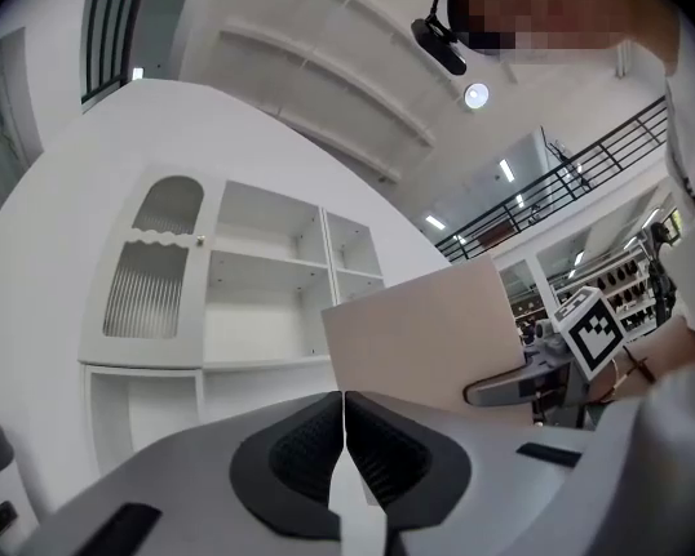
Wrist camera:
Quick check: how far is the spot at pixel (383,222) from the spot at pixel (186,205)?
[1] 67.9 cm
[2] 15.8 cm
[3] 32.8 cm
[4] 140.7 cm
[4]
Quick check: how far is the spot at pixel (494,407) from the spot at pixel (273,302)?
[1] 75.0 cm
[2] 31.8 cm
[3] 48.8 cm
[4] 20.7 cm
[1]
Quick check: how far is the spot at pixel (414,143) from the spot at pixel (486,263)?
[1] 2148.1 cm
[2] 540.6 cm
[3] 1077.6 cm
[2]
Determine whether the spot at pixel (383,222) is positioned farther from the camera than the spot at pixel (494,407).
[1] Yes
[2] No
[1]
Is it the spot at pixel (186,205) or the spot at pixel (469,163) that's closer to the camera?
[1] the spot at pixel (186,205)
[2] the spot at pixel (469,163)
[1]
how far away is the spot at pixel (486,263) from the camera in this shot
[1] 11.6 cm
[2] 20.9 cm
[2]
